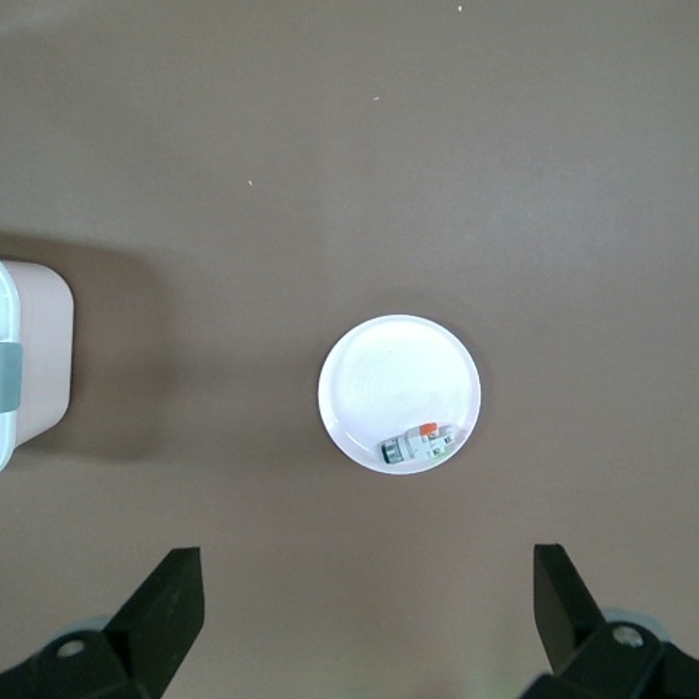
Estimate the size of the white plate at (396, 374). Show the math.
True size: about 18.3 cm
Opposite edges: (319, 394), (479, 394)
Apparent size = 479 - 319 = 160 px
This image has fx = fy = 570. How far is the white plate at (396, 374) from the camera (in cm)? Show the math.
Depth = focal length * true size / apparent size = 570 * 18.3 / 160 = 65.2 cm
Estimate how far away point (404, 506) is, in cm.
67.6
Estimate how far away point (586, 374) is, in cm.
65.0
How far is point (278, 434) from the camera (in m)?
0.67
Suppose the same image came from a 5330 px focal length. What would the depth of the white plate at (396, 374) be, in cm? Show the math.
Depth = focal length * true size / apparent size = 5330 * 18.3 / 160 = 609.6 cm
